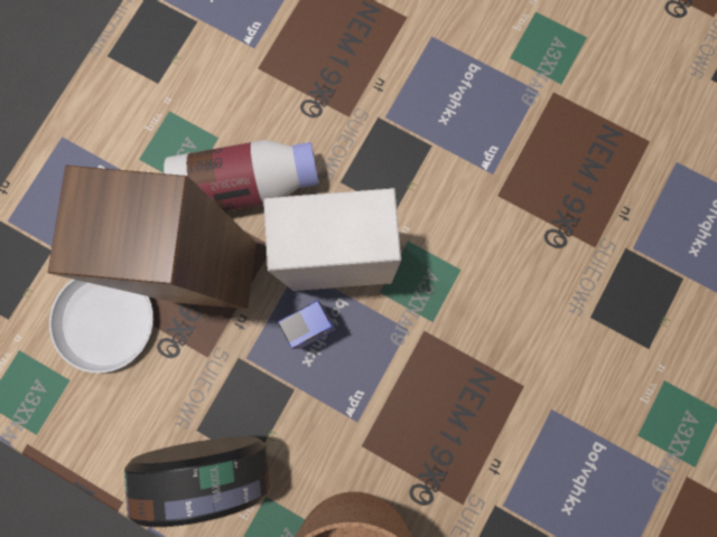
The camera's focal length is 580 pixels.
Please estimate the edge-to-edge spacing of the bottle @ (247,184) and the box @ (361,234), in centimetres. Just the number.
2
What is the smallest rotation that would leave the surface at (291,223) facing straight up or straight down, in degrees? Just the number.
0
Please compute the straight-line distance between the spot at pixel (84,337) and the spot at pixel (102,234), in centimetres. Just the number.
19
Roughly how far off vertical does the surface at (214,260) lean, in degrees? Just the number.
0
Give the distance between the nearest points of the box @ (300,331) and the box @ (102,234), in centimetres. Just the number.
3
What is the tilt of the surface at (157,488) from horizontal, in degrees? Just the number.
16
